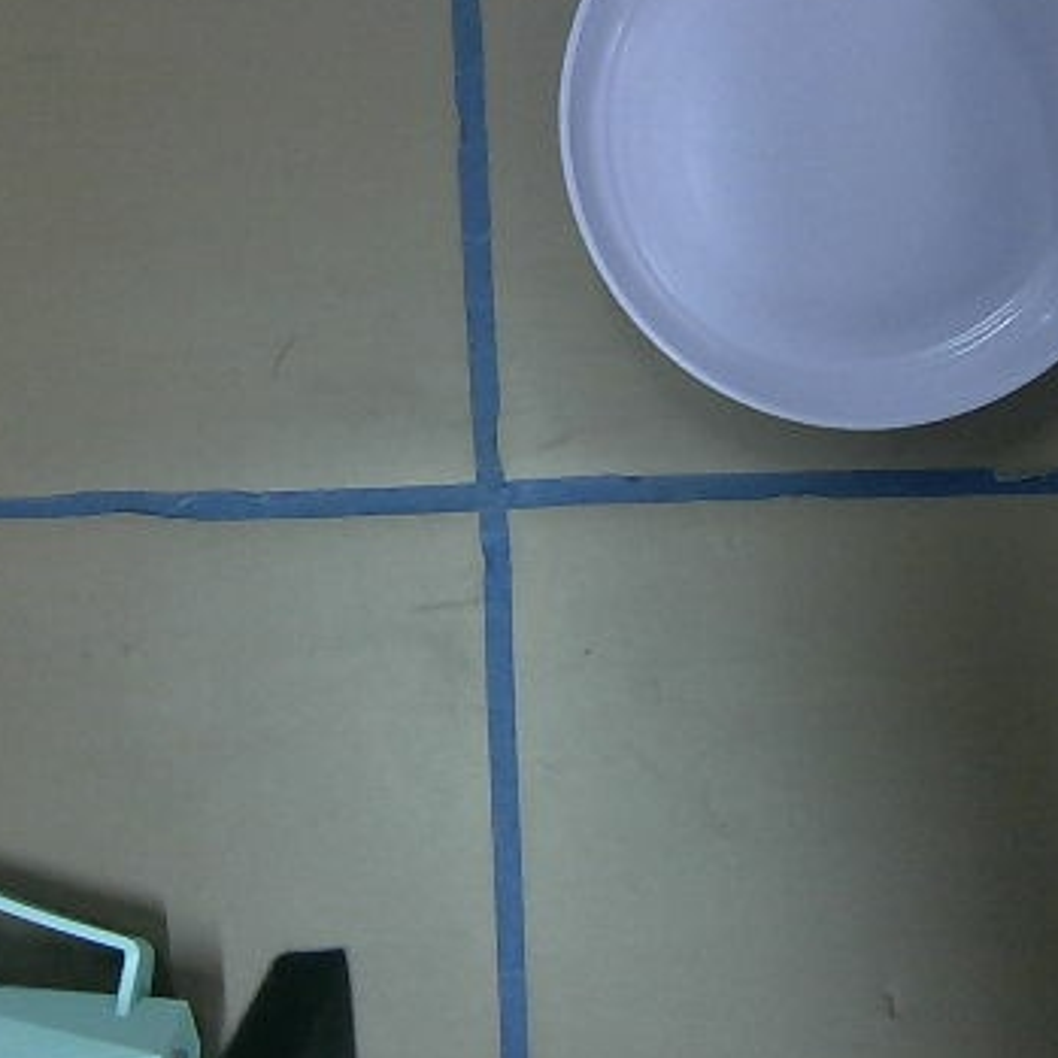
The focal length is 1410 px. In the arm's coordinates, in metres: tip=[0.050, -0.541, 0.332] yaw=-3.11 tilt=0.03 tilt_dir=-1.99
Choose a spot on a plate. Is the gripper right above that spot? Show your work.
Plate: pixel (871, 101)
Going straight down, the gripper lands at: (697, 546)
Gap right in the picture ≈ 0.062 m
Gap up in the picture ≈ 0.153 m
Picture right, in the arm's axes = (cos(yaw), sin(yaw)) = (cos(-3.11), sin(-3.11)) = (-1.000, -0.032)
Picture up, in the arm's axes = (-sin(yaw), cos(yaw)) = (0.032, -1.000)
Move = gap right * picture right + gap up * picture up = 0.062 * (-1.000, -0.032) + 0.153 * (0.032, -1.000) = (-0.057, -0.155) m
Target = tip + move = (0.050, -0.541) + (-0.057, -0.155) = (-0.007, -0.696) m
Distance to move = sqrt((-0.057)^2 + (-0.155)^2) = 0.165 m
Lined up (within 0.02 m)? 0.165 >= 0.02, so no
